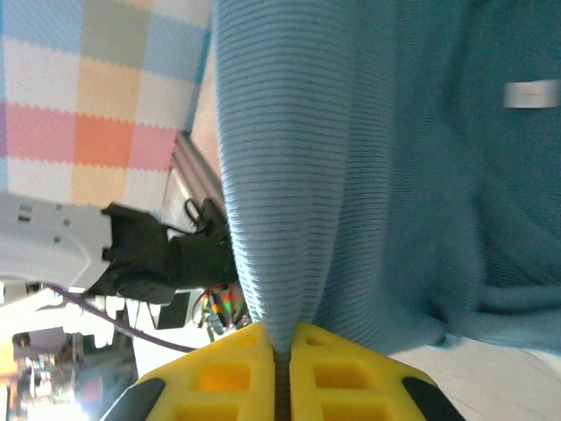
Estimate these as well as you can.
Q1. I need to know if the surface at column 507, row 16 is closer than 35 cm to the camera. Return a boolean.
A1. True

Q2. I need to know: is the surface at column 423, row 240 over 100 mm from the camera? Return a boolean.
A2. True

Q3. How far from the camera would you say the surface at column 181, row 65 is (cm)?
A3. 56.7 cm.

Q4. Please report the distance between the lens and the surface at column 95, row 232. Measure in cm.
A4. 30.4 cm.

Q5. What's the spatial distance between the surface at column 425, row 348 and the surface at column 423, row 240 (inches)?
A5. 2.7 in.

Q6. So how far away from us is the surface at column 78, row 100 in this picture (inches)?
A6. 20.6 in.

